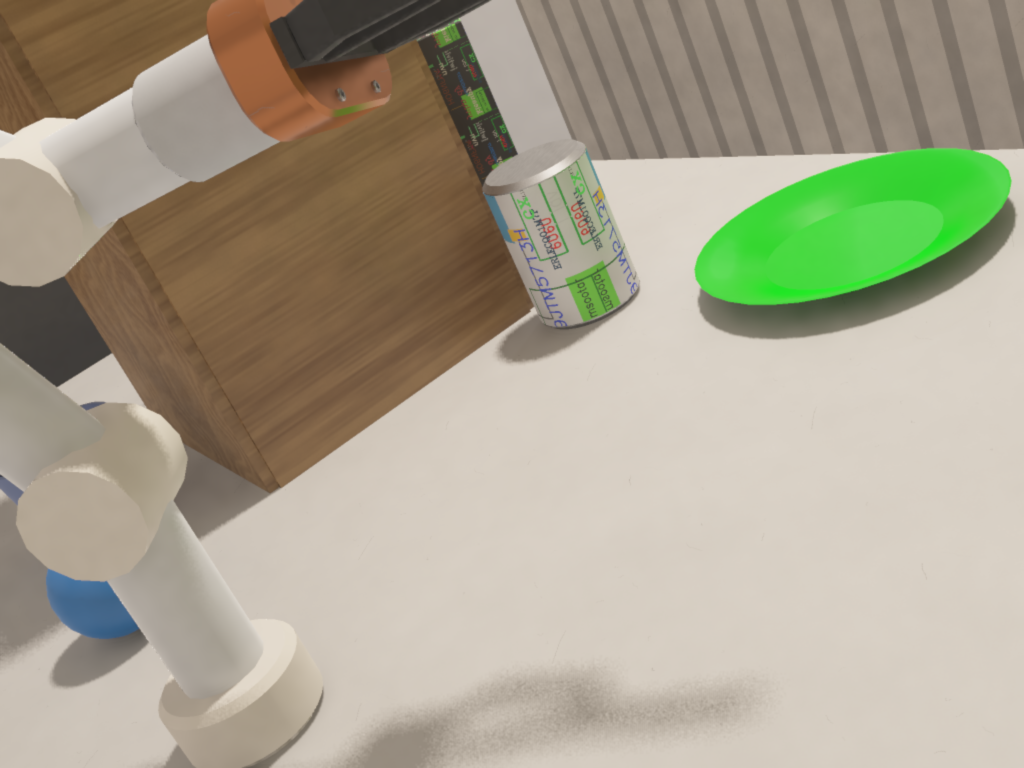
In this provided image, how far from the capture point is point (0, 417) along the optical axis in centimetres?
48.8

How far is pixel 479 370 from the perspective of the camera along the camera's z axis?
2.721 feet

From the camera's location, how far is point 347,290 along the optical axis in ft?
2.625

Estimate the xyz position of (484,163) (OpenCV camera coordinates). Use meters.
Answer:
(-0.023, -0.182, 1.006)

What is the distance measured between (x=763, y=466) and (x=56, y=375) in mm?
952

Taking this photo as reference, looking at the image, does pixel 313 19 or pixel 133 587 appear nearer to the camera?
pixel 313 19

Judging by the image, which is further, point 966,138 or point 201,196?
point 966,138

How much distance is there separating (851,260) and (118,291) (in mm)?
470

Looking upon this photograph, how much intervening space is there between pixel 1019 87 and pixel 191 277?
2.325 ft

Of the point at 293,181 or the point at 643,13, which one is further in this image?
the point at 643,13

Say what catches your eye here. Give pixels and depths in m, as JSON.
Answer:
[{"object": "can", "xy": [562, 234], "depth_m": 0.788}]

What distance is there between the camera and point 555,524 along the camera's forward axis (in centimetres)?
62.2

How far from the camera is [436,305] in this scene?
0.839 meters

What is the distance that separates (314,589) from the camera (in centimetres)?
66.5

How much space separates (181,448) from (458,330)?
13.14 inches

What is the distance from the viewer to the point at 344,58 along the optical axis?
0.449 m

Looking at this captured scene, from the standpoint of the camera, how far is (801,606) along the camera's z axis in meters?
0.494

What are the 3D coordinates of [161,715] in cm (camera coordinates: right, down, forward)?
(-16.0, 15.1, 55.6)
